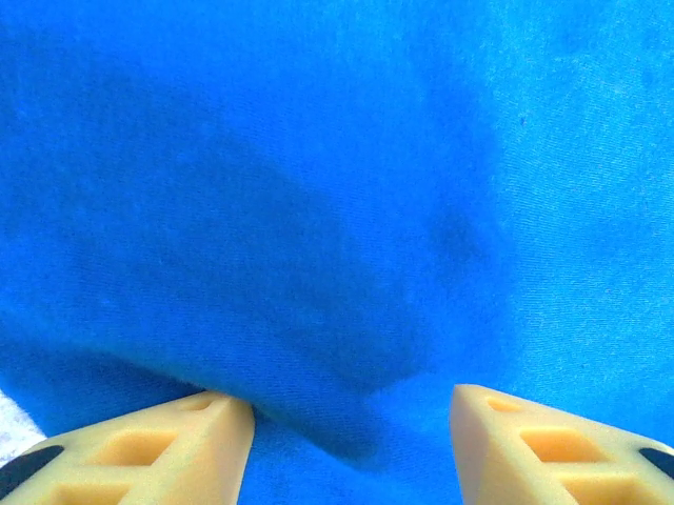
### how far away is the spot at (200,236) from the spot at (353,207)
I need it in meters.
Approximately 0.032m.

### Please tell me the depth of the spot at (548,290) as seen from the camera. I need it in meters.
Close to 0.106m.

### Where along the depth axis is the spot at (474,226), counting from the camera? I need it in meters.
Close to 0.097m.

